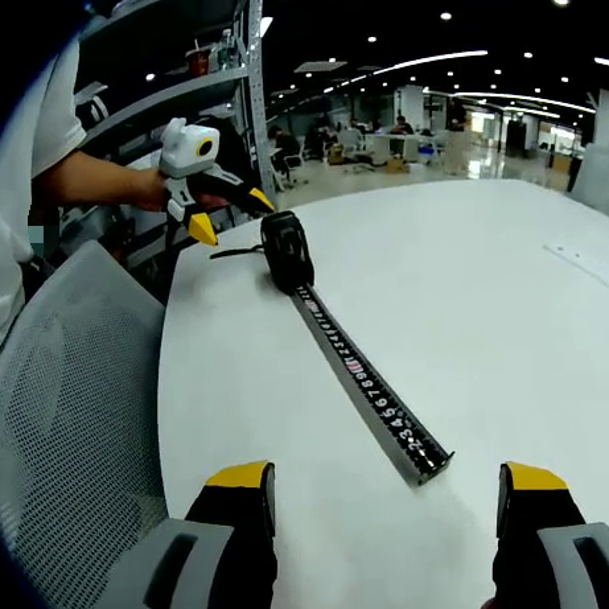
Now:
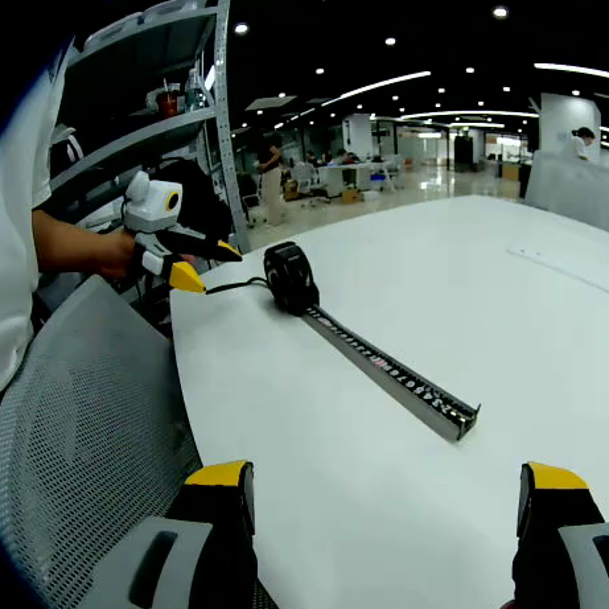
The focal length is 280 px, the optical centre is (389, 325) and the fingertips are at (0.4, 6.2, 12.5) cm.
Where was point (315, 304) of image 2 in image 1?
[307, 283]
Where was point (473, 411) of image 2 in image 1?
[445, 456]
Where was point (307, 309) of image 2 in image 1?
[298, 288]
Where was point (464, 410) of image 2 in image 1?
[436, 451]
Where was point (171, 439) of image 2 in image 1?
[143, 412]
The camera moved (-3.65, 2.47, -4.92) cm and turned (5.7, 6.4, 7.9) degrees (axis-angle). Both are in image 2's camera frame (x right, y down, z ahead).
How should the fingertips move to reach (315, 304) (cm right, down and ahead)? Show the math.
Same point in image 1: (307, 283)
Lens distortion: small
With the camera's turn undone = (307, 283) rotated by (-5.7, -6.4, -7.9) degrees = (269, 324)
Parallax in x = 269 - 315 = -46 px
Pixels from centre = 269 - 389 = -120 px
Depth = (focal length * move right - pixels from centre * move ahead) / parallax = (280 * (-3.65) - (-120) * (-4.92)) / (-46) = (-1022 - 590.4) / (-46) = -1612.4 / (-46) = 35.1 cm
Right of the camera: about -9.6 cm
Down from the camera: about -2.6 cm
From the fingertips = (right, down, depth) - fingertips = (-9.6, -2.6, 35.1) - (0.4, 6.2, 12.5) = (-10.0, -8.8, 22.6) cm
Between the fingers? no
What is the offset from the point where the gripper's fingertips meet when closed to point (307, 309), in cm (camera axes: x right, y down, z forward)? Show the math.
Same point in image 1: (298, 288)
Lens distortion: small
With the camera's turn undone = (298, 288) rotated by (-5.7, -6.4, -7.9) degrees = (260, 331)
Parallax in x = 260 - 307 = -47 px
Pixels from centre = 260 - 389 = -129 px
Depth = (focal length * move right - pixels from centre * move ahead) / parallax = (280 * (-3.65) - (-129) * (-4.92)) / (-47) = (-1022 - 634.68) / (-47) = -1656.68 / (-47) = 35.2 cm
Right of the camera: about -10.7 cm
Down from the camera: about -2.0 cm
From the fingertips = (right, down, depth) - fingertips = (-10.7, -2.0, 35.2) - (0.4, 6.2, 12.5) = (-11.1, -8.2, 22.7) cm
Between the fingers? no
